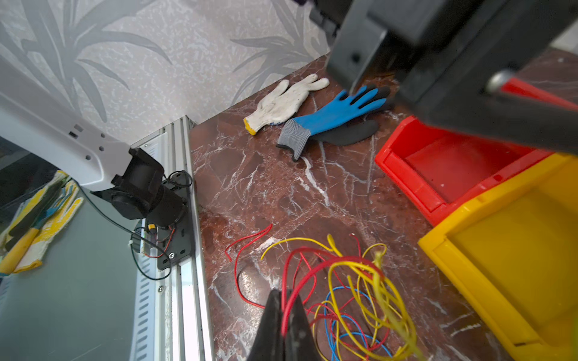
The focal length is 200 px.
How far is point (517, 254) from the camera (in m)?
0.233
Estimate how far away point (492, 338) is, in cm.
20.8
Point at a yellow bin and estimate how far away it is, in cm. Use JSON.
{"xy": [502, 247], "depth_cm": 24.0}
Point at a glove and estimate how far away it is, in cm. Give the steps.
Pixel: (280, 104)
Endpoints: (248, 131), (315, 74)
Span in pixels = sqrt((315 - 248)^2 + (131 - 74)^2) = 88 px
Real span ≈ 22.0 cm
Distance = focal length * real span / span in pixels = 200 * 22.0 / 88 = 50.0 cm
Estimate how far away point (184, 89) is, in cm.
56.5
